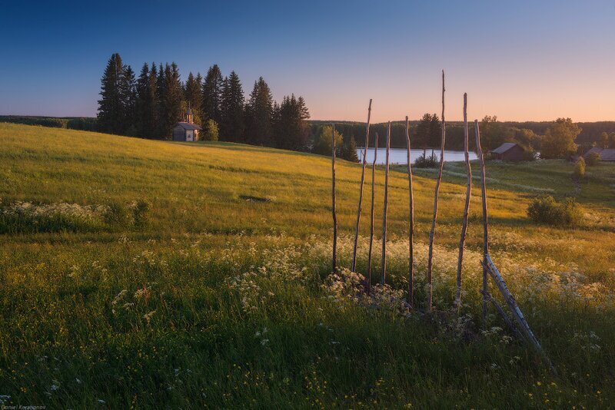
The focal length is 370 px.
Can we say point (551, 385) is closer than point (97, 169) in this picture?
Yes

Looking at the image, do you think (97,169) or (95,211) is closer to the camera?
(95,211)

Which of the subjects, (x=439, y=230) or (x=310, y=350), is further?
(x=439, y=230)

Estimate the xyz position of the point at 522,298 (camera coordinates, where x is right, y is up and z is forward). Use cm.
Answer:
(370, -161, 640)

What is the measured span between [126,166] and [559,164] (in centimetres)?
7508

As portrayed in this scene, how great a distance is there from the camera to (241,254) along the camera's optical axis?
9.10 meters

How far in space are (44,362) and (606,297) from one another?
859 centimetres

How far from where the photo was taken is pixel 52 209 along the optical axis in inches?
516

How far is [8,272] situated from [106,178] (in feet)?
45.9

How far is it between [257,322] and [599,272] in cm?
922

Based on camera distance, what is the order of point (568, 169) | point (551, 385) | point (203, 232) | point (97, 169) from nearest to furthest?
point (551, 385) < point (203, 232) < point (97, 169) < point (568, 169)

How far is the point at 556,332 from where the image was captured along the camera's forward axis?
5.16m

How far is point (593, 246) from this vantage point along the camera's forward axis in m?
14.8

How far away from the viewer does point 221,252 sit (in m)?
9.30

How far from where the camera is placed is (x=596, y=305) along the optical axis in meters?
6.18

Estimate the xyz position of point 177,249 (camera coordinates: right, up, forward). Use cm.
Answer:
(-340, -118, 976)

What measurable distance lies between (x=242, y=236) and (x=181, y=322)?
7.80m

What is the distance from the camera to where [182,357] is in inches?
176

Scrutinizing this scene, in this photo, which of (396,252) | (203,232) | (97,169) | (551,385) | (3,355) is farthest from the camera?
(97,169)

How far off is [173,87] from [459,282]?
83612 millimetres

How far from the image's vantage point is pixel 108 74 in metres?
79.2

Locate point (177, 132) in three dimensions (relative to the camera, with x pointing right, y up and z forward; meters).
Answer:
(-26.27, 14.65, 75.00)

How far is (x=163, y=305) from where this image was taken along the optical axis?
5.87m
